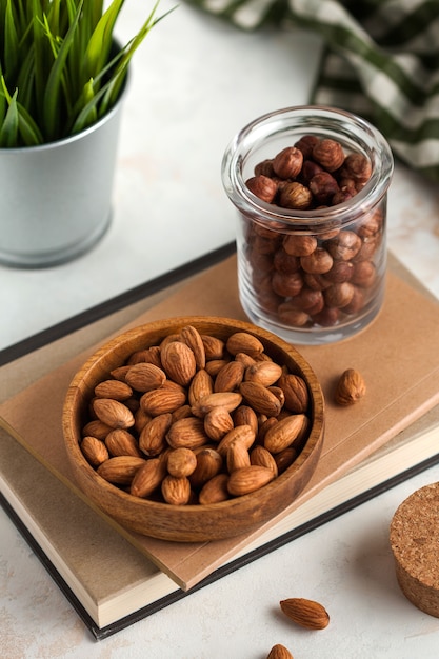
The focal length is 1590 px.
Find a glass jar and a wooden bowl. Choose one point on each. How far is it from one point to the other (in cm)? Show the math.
Glass jar: at (313, 236), depth ≈ 78.4 cm
Wooden bowl: at (196, 513), depth ≈ 71.4 cm
Difference across the image ≈ 14.0 cm
Depth difference = 78.4 − 71.4 = 7.0 cm
Total distance = √(difference across the image² + depth difference²) = √(14.0² + 7.0²) = 15.7 cm
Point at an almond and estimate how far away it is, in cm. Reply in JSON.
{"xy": [217, 402], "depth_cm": 74.8}
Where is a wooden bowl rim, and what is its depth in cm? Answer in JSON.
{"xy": [170, 326], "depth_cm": 79.6}
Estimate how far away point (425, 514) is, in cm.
76.3
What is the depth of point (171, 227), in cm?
95.5
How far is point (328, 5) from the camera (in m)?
1.004
